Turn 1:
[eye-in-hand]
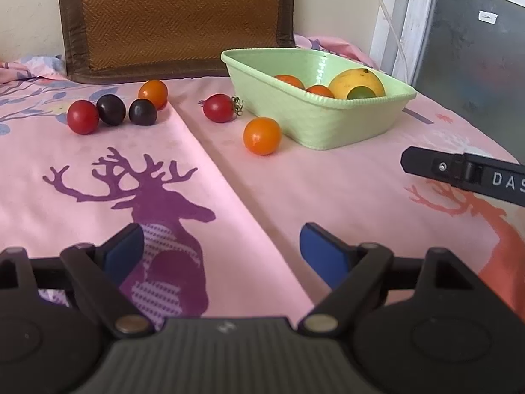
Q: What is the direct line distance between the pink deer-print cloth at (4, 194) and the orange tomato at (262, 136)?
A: 19.6 cm
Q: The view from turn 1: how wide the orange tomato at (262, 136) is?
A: 3.0 cm
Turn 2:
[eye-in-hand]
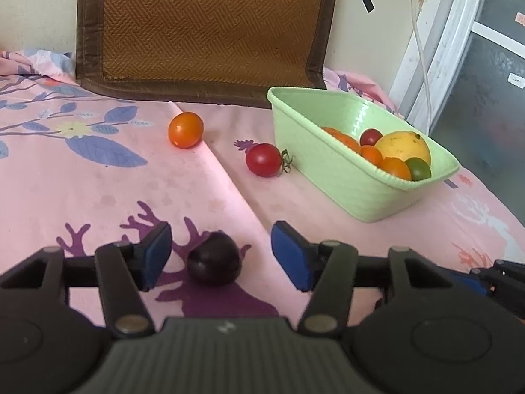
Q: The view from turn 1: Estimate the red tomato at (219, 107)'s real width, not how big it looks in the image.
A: 3.6 cm
